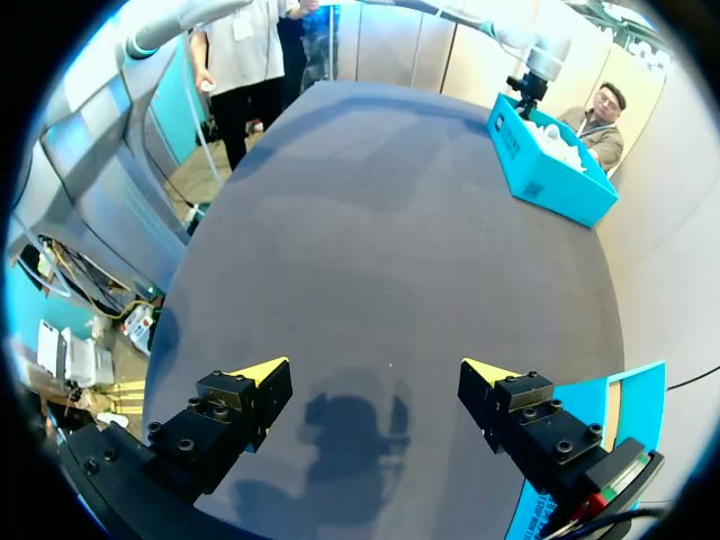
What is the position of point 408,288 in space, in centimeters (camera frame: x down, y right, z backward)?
(1.7, 4.8, -34.1)

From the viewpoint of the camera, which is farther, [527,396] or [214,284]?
[214,284]

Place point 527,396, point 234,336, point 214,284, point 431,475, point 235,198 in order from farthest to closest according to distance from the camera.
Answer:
point 235,198 > point 214,284 > point 234,336 > point 431,475 > point 527,396

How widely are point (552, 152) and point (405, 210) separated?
1.740 ft

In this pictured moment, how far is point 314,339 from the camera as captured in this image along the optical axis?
0.985 feet

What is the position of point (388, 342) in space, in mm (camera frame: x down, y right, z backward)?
(87, 17, -306)

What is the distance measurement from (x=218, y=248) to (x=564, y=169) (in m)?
0.694

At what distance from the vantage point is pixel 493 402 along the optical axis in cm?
8.0

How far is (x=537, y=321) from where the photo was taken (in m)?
0.330

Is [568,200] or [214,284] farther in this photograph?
[568,200]

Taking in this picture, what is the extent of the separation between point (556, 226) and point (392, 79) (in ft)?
6.355

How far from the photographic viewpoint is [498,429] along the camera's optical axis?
7.0 cm

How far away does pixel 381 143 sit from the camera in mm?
499

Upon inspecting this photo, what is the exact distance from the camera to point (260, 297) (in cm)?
31.8

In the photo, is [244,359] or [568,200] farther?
[568,200]

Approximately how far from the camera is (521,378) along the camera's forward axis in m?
0.079

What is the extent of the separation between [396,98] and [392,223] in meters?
0.583

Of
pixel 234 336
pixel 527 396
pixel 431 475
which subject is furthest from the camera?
pixel 234 336

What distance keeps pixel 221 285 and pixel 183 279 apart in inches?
3.61

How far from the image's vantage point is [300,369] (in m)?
0.281

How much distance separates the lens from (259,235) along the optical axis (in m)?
0.365

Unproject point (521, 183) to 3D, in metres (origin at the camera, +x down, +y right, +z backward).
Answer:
(-0.206, 0.323, -0.424)

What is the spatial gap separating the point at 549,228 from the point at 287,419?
0.614m
